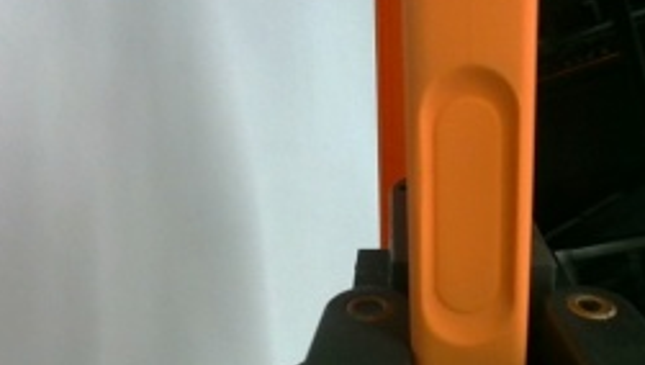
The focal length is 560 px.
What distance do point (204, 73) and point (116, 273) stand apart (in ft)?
0.25

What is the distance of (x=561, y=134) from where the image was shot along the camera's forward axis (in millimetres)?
1728

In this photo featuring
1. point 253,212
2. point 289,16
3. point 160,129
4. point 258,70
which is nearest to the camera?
point 160,129

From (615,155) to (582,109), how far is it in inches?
10.91

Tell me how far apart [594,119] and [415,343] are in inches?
72.96

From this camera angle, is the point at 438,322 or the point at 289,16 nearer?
the point at 438,322

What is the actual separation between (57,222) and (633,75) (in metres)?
1.14

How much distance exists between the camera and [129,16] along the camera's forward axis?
18.1 centimetres

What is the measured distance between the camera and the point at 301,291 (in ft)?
0.69

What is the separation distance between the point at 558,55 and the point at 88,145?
2059 mm

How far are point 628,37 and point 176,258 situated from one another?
3.732 feet

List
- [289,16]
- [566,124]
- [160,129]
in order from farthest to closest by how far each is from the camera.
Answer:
[566,124] > [289,16] > [160,129]

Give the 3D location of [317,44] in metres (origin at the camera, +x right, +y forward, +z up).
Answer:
(-0.002, 0.264, 0.064)

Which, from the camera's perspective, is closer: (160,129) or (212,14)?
(160,129)

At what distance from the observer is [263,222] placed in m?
0.20

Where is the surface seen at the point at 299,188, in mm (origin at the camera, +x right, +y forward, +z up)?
(-8, 226, -3)

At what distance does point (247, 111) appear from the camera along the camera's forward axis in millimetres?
214

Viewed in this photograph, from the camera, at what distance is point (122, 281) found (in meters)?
0.16

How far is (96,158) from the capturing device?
160mm

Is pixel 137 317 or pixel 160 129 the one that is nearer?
pixel 137 317

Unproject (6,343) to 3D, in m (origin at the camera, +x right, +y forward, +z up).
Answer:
(-0.068, 0.131, -0.035)

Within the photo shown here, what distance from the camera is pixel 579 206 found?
1.72m

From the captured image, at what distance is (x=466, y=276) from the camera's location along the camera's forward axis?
0.06 m
